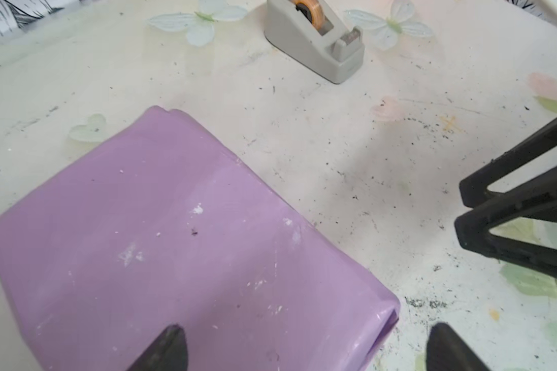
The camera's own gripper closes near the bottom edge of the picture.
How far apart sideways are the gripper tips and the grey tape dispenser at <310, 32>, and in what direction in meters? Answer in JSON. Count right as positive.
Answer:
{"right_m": 0.008}
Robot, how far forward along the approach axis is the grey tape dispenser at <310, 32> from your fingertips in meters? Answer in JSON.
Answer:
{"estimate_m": 0.323}
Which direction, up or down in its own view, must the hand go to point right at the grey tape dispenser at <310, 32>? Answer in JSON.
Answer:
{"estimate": "up"}
